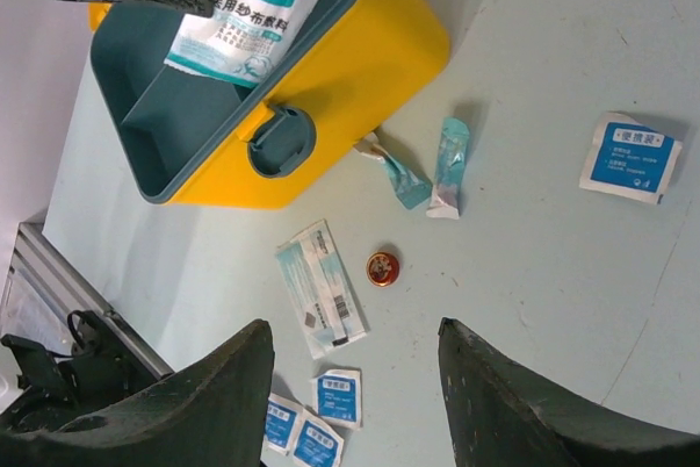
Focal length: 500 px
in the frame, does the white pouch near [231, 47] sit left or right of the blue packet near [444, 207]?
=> Left.
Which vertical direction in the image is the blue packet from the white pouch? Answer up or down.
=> Down.
